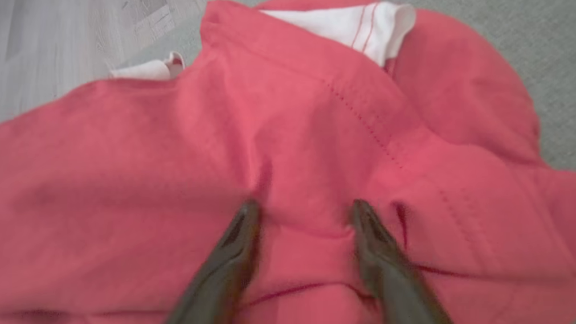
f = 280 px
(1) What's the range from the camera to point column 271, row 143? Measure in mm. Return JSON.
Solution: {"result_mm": 101}
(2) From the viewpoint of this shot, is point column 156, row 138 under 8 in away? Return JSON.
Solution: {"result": true}
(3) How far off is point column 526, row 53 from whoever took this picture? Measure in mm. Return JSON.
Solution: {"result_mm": 121}
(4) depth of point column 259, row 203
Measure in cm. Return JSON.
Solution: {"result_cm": 10}
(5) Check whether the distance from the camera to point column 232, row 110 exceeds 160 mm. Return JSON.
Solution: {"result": false}
